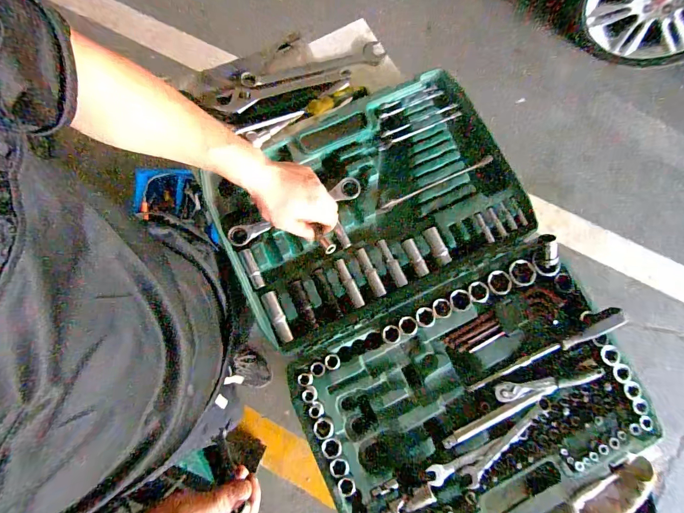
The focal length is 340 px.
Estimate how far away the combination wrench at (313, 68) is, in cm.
61.3
